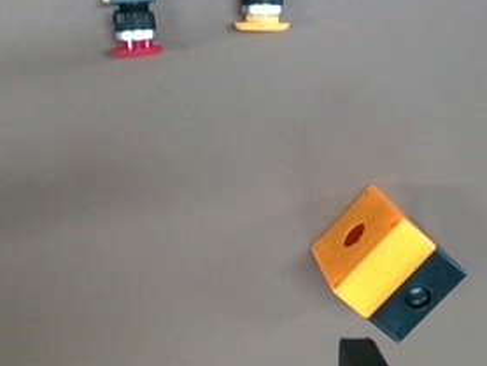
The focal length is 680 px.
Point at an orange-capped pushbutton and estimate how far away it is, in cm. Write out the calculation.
Location: (374, 247)
Edge pixels: (334, 289), (404, 216)
Size in the image = sqrt((404 - 334)**2 + (289 - 216)**2) = 101 px
True size ~ 7.0 cm
Depth = focal length * true size / size in the image = 680 * 7.0 / 101 = 47.1 cm
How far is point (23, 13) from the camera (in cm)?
49.2
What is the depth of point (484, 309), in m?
0.556
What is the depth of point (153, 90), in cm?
50.7
